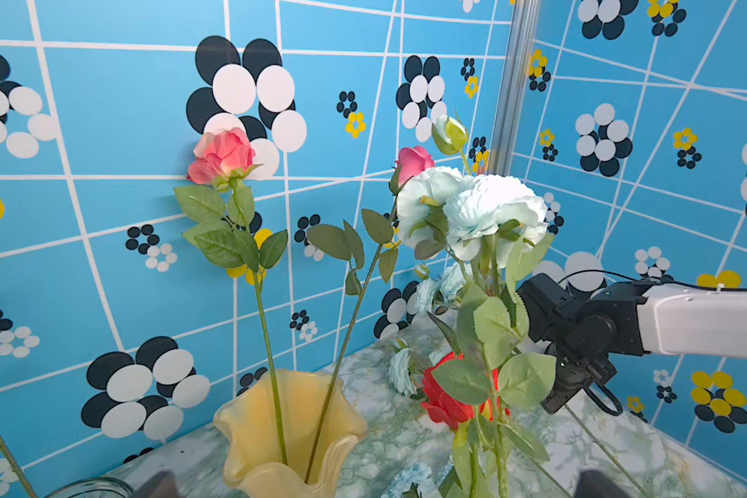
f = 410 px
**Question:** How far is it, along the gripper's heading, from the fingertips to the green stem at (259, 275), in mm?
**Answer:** Approximately 366 millimetres.

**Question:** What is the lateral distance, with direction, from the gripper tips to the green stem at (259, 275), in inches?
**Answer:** Left 5.2 inches.

